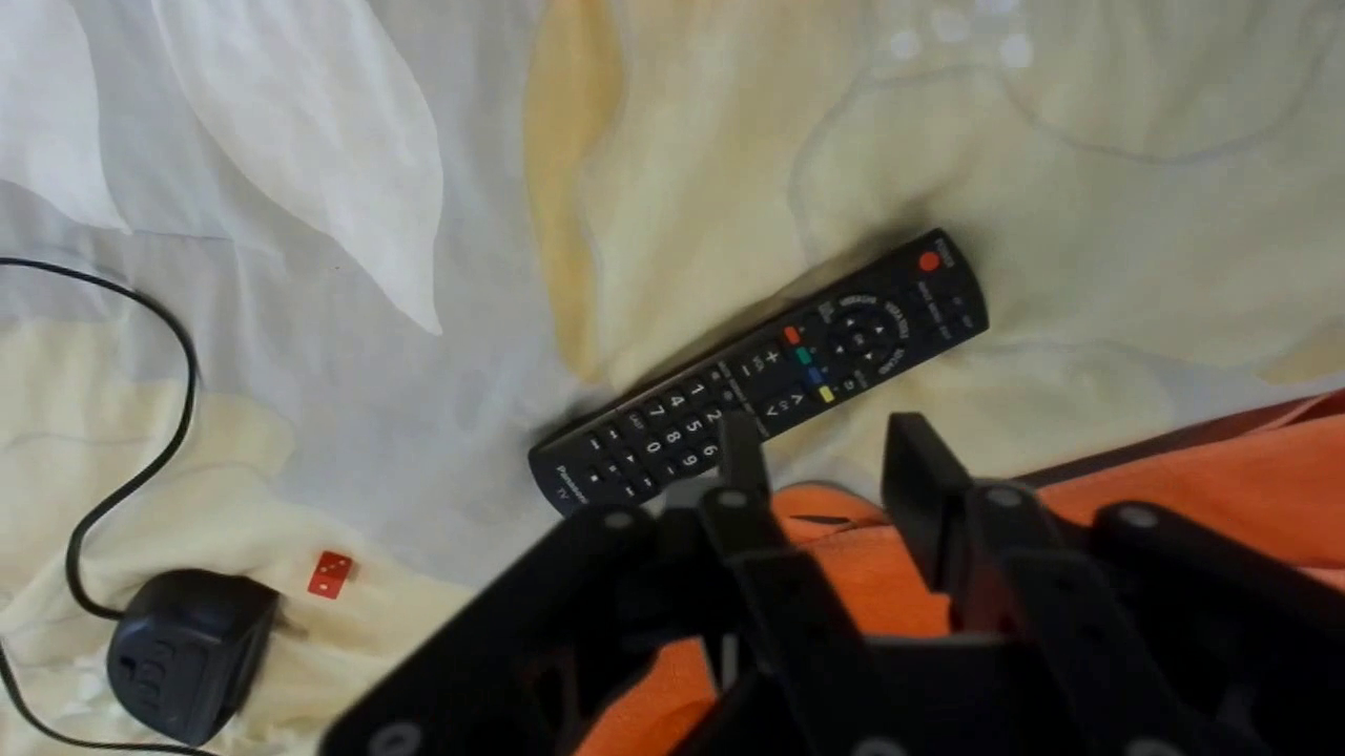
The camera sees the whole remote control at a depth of 0.33 m.
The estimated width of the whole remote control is 0.05 m.
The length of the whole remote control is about 0.21 m.
